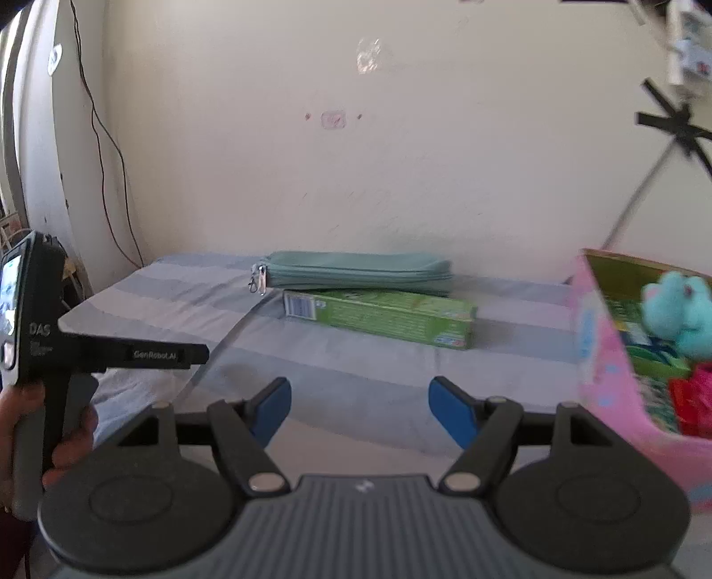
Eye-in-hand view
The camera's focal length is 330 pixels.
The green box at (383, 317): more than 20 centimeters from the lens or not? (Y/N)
Y
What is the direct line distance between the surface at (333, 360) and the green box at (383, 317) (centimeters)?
6.3
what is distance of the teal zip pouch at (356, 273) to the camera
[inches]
13.2
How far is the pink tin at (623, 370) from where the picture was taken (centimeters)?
15.1
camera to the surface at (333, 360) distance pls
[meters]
0.297
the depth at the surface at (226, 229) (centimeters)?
55.2
